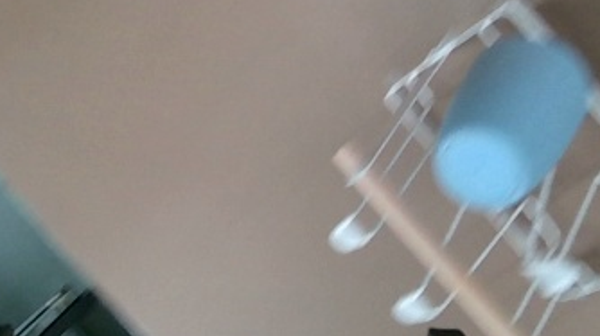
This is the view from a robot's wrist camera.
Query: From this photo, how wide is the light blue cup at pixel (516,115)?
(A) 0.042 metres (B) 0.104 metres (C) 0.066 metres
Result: (C) 0.066 metres
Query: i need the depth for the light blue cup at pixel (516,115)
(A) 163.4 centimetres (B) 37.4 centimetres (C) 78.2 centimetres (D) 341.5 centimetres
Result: (B) 37.4 centimetres
